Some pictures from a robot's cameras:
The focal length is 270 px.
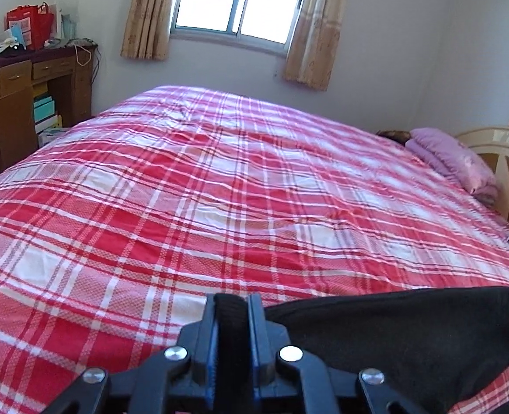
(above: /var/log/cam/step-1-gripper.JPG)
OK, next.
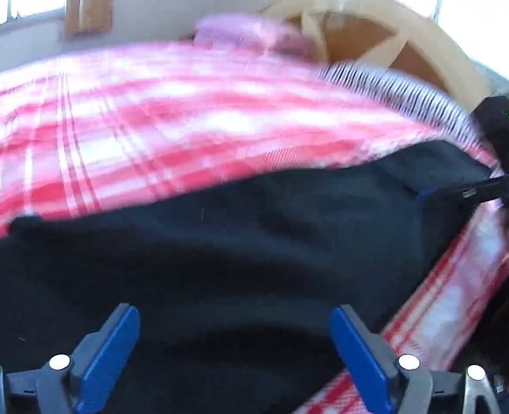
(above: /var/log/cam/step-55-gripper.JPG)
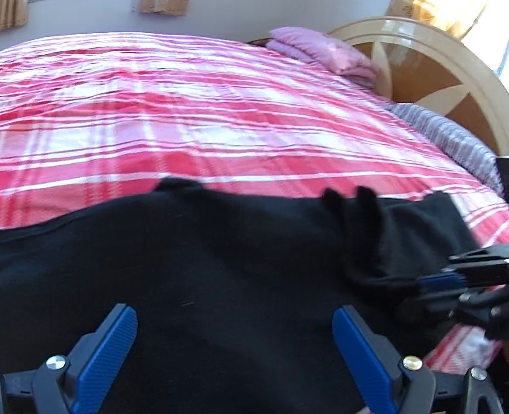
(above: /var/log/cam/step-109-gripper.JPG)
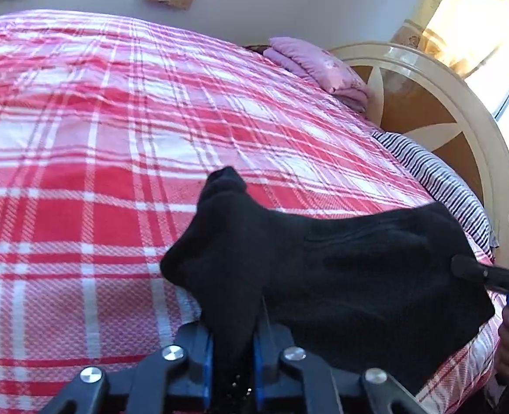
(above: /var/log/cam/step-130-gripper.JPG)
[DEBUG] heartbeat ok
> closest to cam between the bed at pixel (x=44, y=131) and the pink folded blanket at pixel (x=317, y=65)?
the bed
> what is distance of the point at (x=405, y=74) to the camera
1.166 m
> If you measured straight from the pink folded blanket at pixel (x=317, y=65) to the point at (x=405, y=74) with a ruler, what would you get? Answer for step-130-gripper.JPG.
0.520 m
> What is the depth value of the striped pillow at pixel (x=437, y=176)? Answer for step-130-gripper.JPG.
0.782 m
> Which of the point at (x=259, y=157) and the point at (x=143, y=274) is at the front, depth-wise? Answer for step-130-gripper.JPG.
the point at (x=143, y=274)
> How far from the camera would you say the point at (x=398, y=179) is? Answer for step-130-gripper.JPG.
0.663 m
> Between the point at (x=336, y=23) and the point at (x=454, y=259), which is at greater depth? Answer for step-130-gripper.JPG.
the point at (x=336, y=23)
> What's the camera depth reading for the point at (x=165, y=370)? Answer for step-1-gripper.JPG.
0.061 m
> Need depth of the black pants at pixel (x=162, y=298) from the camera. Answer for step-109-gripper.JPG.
0.119 m
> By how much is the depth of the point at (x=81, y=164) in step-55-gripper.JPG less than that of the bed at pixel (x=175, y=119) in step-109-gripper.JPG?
0.067 m
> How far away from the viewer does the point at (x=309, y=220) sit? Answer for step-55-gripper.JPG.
0.202 m
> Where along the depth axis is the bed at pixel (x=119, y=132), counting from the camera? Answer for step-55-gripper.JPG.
0.288 m
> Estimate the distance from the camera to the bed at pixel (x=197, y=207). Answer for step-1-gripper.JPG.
0.360 m
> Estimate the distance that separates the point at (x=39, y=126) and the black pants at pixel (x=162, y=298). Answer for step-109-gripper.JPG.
0.246 m
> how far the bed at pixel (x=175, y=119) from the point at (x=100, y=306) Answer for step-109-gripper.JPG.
0.240 m
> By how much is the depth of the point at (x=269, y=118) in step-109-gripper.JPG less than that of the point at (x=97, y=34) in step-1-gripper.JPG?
1.251 m
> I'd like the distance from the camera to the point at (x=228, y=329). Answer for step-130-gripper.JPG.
0.090 m
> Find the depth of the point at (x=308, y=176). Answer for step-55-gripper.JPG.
0.242 m
